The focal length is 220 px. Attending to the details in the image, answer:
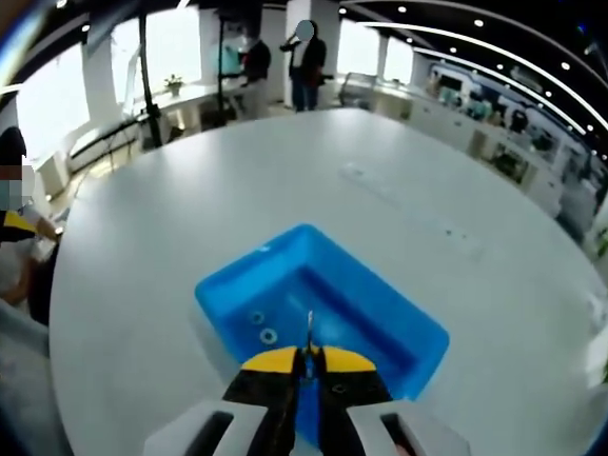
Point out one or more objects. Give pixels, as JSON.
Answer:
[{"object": "tweezers", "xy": [308, 330]}]

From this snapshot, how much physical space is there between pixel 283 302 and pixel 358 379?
15.0cm

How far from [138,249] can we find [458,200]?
22.64 inches

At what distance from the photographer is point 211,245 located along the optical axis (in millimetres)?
264

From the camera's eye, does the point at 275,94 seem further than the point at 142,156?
Yes

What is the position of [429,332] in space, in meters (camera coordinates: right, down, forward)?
(0.099, 0.082, 0.143)

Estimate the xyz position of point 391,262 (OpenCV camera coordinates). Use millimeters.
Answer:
(107, 42, 257)

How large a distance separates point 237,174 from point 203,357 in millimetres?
323

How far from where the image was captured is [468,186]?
0.439m

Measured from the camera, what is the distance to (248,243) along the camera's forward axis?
27.0 centimetres

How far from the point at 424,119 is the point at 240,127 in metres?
2.062

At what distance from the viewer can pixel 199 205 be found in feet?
1.065

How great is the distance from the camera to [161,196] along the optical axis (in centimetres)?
34.7

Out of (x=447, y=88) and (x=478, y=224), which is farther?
(x=447, y=88)

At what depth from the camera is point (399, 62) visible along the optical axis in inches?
142.04

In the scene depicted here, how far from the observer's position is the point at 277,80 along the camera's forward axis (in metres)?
3.187

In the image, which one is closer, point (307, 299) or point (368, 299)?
point (368, 299)

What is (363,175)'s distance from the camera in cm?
41.5
